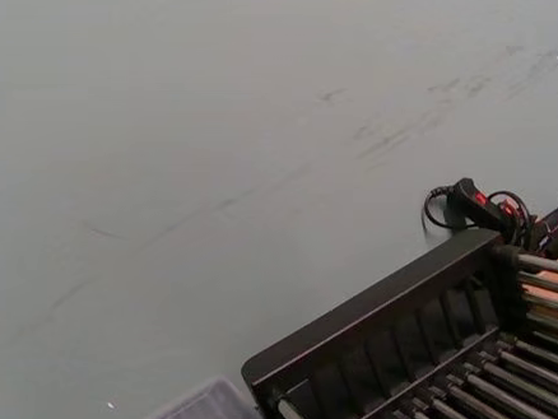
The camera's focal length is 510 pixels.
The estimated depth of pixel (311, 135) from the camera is 43.1 centimetres.
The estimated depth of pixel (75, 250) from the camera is 37.7 centimetres.
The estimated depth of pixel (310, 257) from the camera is 46.0 centimetres.
